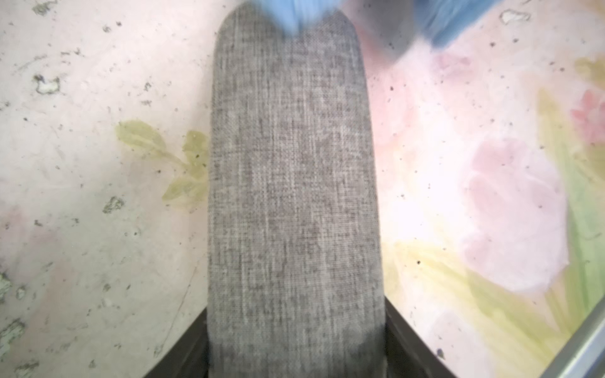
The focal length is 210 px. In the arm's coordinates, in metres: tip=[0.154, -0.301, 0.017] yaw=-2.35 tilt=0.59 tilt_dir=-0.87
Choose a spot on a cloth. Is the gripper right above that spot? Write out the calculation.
Cloth: at (309, 89)
Going straight down, the gripper lands at: (298, 297)
Gap right in the picture: about 0.002 m
Gap up in the picture: about 0.075 m
Picture right, in the arm's axes = (cos(yaw), sin(yaw)) = (cos(-2.35), sin(-2.35)) = (-0.703, -0.711)
Picture up, in the arm's axes = (-sin(yaw), cos(yaw)) = (0.711, -0.703)
Move = gap right * picture right + gap up * picture up = 0.002 * (-0.703, -0.711) + 0.075 * (0.711, -0.703) = (0.052, -0.054) m
New position = tip + move = (0.154, -0.301) + (0.052, -0.054) = (0.206, -0.355) m
Length of the move = sqrt(0.052^2 + (-0.054)^2) = 0.075 m
Lined up (within 0.02 m)? 0.075 >= 0.02, so no
